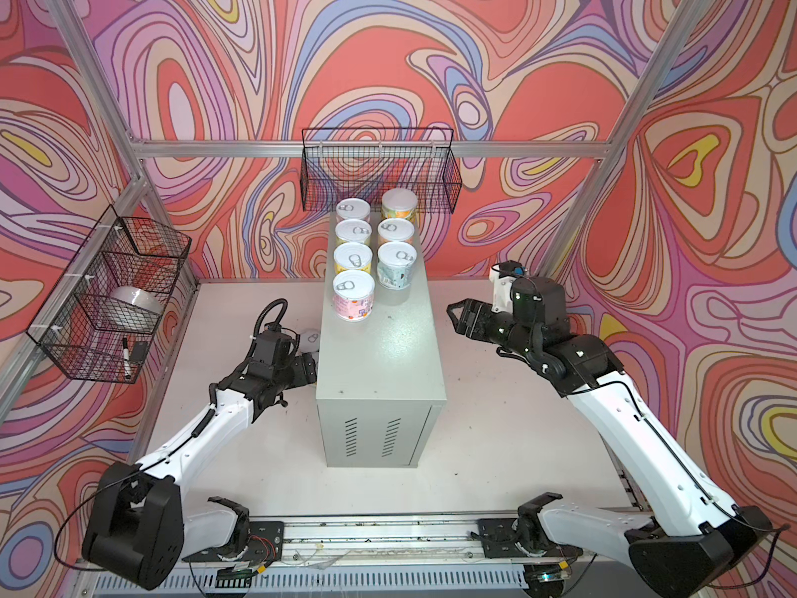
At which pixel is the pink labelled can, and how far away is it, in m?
(350, 208), 0.807 m
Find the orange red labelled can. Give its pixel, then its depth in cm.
(391, 229), 76.2 cm
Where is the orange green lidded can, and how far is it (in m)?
(401, 203), 0.783 m
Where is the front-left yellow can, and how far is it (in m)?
(347, 255), 0.706 m
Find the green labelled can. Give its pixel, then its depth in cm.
(350, 230), 76.1 cm
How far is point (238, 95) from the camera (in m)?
0.852
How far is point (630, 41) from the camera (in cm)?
77.6
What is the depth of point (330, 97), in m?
0.860
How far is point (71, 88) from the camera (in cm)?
74.3
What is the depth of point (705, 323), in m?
0.692
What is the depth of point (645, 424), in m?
0.435
